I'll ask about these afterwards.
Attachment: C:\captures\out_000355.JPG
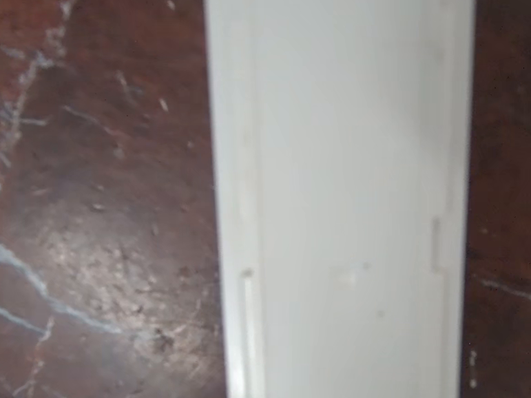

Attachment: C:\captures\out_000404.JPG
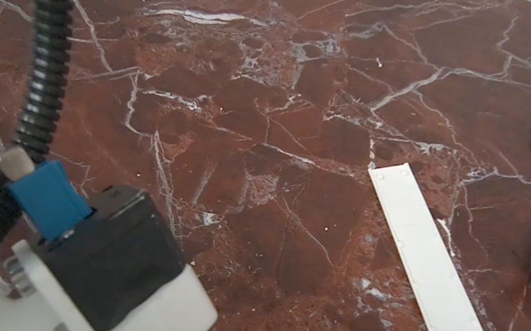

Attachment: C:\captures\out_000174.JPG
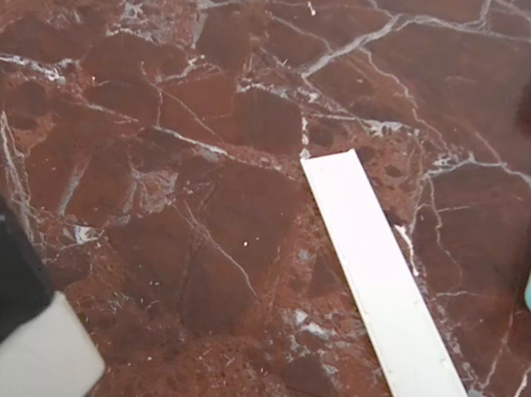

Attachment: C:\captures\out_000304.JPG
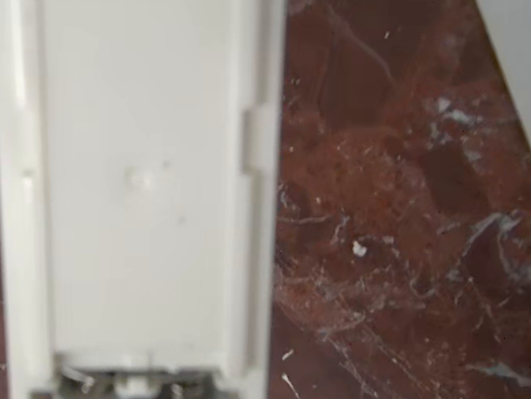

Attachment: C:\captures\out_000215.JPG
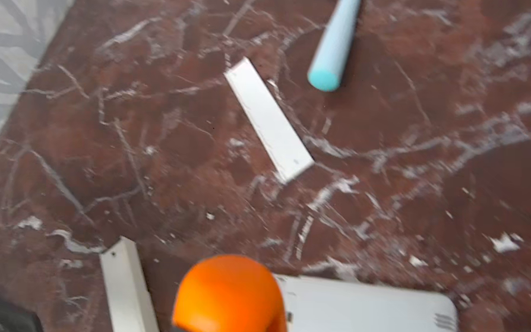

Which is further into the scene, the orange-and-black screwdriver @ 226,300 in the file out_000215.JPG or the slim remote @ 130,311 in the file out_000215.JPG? the slim remote
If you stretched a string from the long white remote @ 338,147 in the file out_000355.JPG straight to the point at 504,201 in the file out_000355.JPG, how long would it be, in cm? 4.9 cm
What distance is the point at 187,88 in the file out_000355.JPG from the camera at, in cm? 9.3 cm
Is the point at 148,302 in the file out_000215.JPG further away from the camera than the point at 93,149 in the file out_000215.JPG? no
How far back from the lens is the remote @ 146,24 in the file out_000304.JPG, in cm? 5.0 cm
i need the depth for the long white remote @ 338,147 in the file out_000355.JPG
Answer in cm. 5.6 cm
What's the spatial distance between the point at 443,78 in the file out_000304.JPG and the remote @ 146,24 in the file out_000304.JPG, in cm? 24.3 cm
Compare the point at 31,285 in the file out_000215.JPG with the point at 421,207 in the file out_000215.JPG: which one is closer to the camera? the point at 421,207 in the file out_000215.JPG
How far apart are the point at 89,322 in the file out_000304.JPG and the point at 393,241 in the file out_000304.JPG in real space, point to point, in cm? 21.3 cm
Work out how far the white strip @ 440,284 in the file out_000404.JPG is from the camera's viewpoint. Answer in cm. 24.1 cm
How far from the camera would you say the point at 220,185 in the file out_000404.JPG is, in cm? 30.0 cm
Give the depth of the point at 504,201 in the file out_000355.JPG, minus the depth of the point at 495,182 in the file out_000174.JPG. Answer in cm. -21.4 cm
